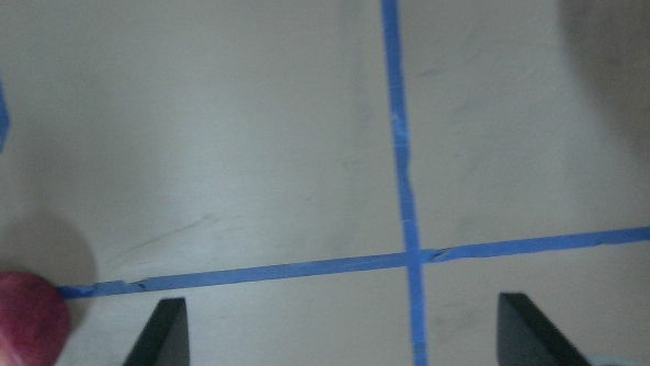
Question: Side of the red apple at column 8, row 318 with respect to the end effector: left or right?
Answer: left

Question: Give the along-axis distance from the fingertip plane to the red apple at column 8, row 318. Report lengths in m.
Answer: 0.122 m

